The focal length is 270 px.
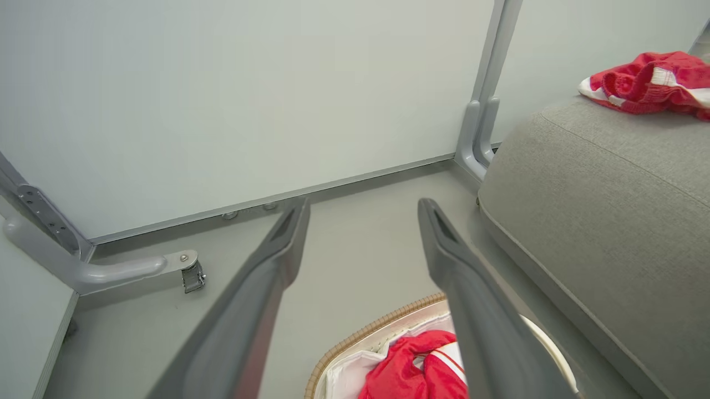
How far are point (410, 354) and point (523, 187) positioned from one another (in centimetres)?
34.6

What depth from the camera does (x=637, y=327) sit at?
1.133 feet

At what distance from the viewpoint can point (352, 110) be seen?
62.7cm

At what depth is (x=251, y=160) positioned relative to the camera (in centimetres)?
61.8

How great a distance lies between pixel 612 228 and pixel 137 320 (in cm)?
86.2

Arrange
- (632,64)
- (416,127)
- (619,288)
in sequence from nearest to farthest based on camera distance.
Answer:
(619,288)
(632,64)
(416,127)

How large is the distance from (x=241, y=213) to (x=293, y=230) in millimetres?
748

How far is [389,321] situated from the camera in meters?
0.397

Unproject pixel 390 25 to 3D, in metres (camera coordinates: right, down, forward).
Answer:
(0.071, -0.379, 0.539)

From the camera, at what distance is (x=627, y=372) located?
0.385 meters

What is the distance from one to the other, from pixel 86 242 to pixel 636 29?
1620 millimetres

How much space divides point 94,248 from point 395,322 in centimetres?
71.4

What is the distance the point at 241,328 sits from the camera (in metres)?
0.064

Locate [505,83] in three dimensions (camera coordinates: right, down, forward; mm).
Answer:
(417, -355, 734)

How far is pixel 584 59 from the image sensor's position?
0.771m

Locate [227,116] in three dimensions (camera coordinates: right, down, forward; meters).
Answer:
(-0.258, -0.192, 0.541)

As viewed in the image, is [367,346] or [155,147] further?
[155,147]

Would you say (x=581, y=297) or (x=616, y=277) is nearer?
(x=616, y=277)

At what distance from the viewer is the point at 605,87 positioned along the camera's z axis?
406 mm

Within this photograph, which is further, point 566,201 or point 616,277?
point 566,201

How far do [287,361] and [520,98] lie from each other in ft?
3.009

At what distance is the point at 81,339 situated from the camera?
51.6 centimetres

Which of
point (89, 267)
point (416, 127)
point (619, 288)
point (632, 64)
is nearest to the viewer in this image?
point (619, 288)
